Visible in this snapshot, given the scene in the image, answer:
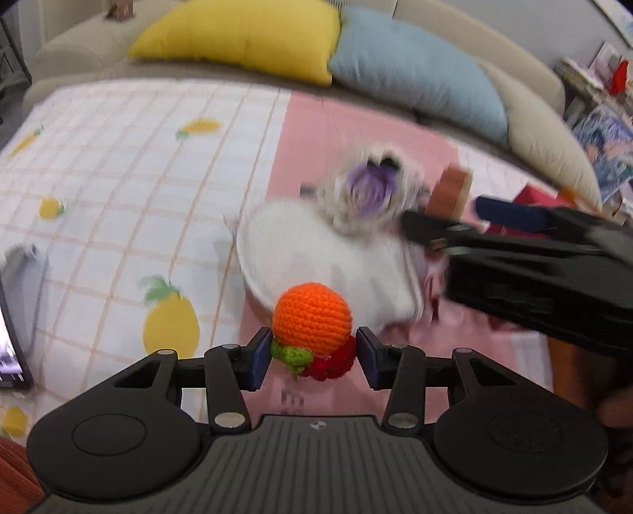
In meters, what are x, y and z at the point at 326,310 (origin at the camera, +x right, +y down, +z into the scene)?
(0.004, 0.021, 0.132)

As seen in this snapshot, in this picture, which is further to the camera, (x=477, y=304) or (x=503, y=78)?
(x=503, y=78)

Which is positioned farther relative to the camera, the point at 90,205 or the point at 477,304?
the point at 90,205

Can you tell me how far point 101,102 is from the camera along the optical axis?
34.4 centimetres

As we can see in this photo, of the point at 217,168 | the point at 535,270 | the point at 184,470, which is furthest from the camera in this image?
the point at 217,168

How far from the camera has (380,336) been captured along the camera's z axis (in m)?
0.246

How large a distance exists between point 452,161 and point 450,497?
50.5 cm

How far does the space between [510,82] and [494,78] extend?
0.209 feet

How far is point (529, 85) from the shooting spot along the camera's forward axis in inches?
36.08

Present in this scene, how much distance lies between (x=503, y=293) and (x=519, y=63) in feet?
4.838

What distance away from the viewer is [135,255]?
0.233 metres

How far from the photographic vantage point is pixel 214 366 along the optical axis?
0.287ft

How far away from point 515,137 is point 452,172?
1.337ft

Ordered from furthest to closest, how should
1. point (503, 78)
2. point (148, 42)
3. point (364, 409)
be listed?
1. point (503, 78)
2. point (148, 42)
3. point (364, 409)

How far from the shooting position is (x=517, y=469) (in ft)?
0.121

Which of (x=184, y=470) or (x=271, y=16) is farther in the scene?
(x=271, y=16)

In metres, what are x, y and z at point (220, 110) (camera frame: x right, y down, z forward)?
(-0.144, -0.227, 0.375)

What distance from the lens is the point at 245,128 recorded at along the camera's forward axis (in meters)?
0.362

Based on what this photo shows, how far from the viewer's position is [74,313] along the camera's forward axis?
0.618 ft

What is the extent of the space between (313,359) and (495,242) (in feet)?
0.308

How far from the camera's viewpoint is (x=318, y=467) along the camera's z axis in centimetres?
4.7

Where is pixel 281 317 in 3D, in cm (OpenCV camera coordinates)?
(-1.7, 2.5, 13.4)

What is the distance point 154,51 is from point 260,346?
63.8cm
